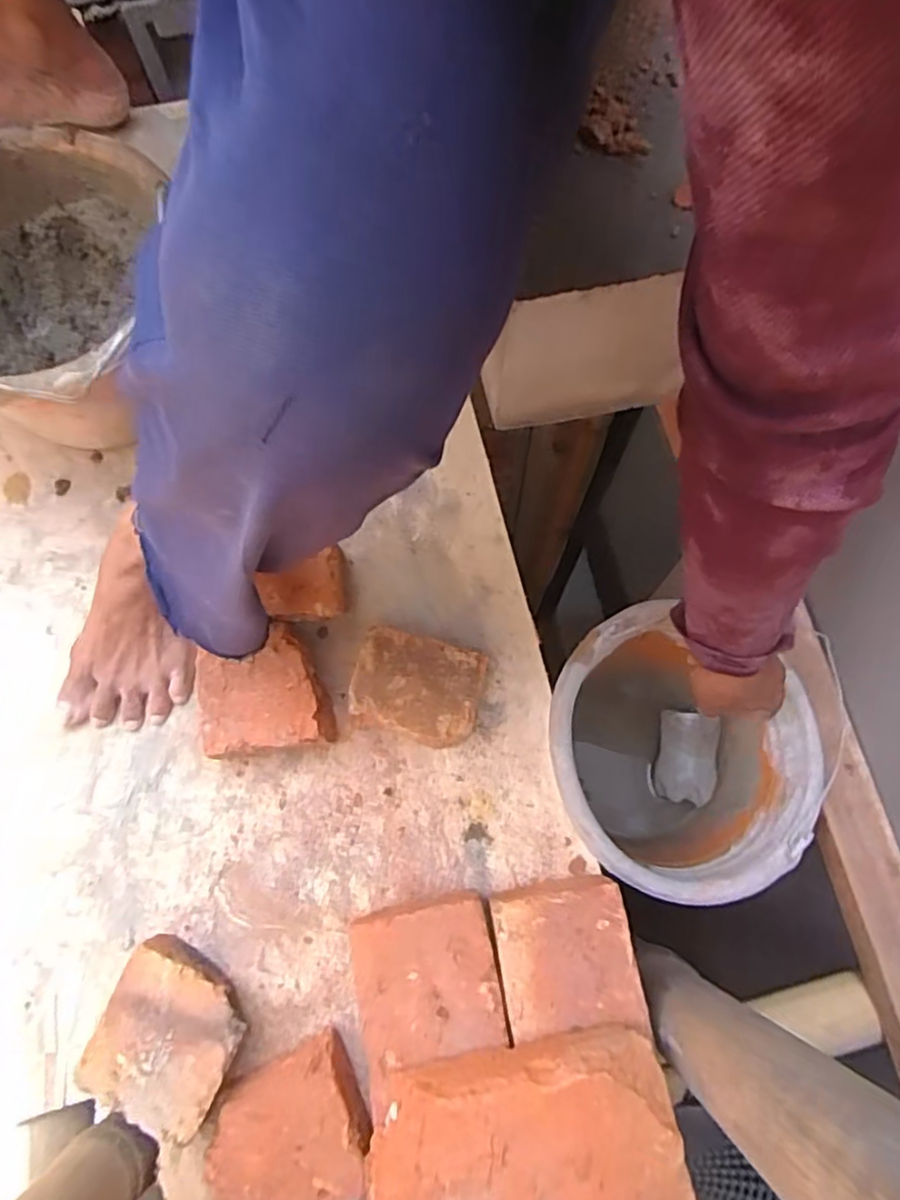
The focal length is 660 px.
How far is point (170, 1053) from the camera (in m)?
0.45
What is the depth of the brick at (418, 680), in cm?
54.2
